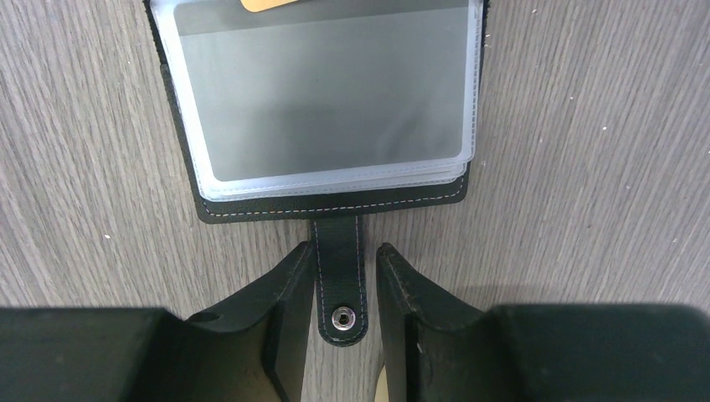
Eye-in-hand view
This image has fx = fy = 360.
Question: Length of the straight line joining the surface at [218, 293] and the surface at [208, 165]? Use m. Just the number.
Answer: 0.064

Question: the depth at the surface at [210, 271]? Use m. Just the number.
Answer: 0.151

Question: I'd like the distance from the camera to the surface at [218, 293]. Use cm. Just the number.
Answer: 15.6

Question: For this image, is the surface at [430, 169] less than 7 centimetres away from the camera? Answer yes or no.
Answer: No

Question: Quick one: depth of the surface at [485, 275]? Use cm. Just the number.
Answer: 16.7

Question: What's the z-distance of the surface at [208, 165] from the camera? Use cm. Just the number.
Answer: 12.0

